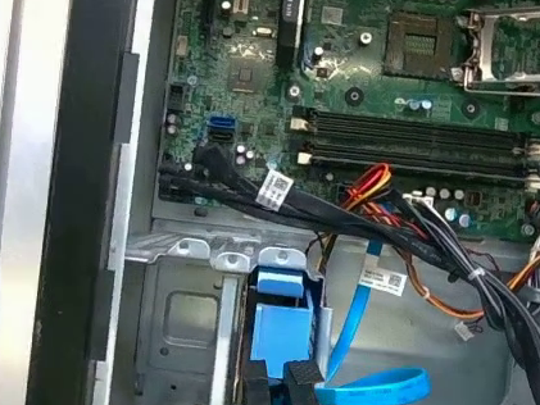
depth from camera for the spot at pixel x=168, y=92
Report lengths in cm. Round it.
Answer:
32
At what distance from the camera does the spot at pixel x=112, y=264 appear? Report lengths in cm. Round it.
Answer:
18
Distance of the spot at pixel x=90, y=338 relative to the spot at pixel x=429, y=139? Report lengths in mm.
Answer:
236
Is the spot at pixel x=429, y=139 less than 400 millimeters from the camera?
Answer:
yes
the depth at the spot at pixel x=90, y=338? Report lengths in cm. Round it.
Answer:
17
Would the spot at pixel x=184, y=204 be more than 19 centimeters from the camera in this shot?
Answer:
yes
